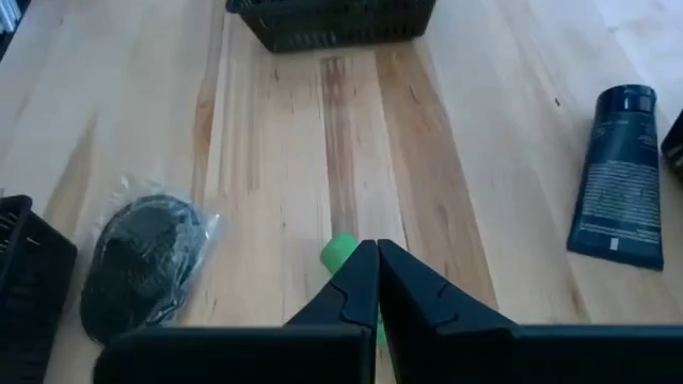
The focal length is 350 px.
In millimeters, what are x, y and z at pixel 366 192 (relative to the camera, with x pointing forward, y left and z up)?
(223, -12, -1)

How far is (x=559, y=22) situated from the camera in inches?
10.50

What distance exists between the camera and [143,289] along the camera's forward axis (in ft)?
0.66

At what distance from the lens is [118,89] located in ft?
0.97

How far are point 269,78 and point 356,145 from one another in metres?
0.10

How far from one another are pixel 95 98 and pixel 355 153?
23.5 centimetres

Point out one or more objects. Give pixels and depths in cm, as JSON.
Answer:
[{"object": "dark blue tube", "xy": [616, 171], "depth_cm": 19.0}]

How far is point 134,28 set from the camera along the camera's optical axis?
330 mm

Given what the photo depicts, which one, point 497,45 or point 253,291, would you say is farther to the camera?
point 497,45

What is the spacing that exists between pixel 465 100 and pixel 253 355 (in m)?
0.24

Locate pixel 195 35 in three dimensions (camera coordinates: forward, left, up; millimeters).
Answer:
(314, 139, 142)

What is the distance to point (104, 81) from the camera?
0.30 meters

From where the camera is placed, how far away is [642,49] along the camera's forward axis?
0.25 m

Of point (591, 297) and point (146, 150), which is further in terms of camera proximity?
point (146, 150)

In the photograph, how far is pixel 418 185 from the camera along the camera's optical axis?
22.1 cm

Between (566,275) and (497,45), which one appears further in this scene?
(497,45)

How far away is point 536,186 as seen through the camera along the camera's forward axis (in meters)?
0.21

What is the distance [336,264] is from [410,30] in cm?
18.8
